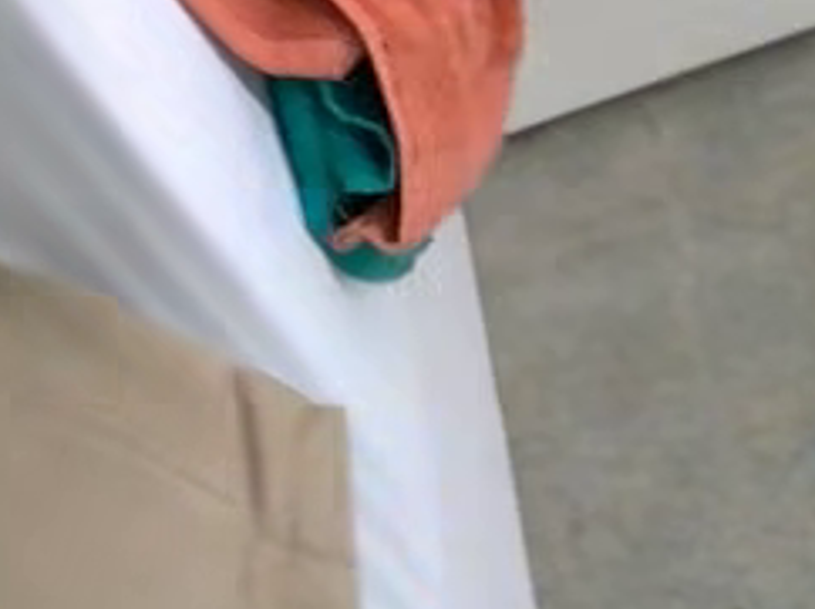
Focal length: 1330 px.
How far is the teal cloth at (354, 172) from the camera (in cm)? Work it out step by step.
True size ≈ 4.1 cm
Edge pixels: (297, 191), (397, 159)
Size in the image = √((397 - 297)² + (191 - 159)²) = 105 px
Depth = focal length × true size / size in the image = 1330 × 4.1 / 105 = 51.9 cm
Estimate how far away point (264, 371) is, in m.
0.429
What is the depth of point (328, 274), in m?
0.529
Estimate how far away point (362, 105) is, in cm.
51.8
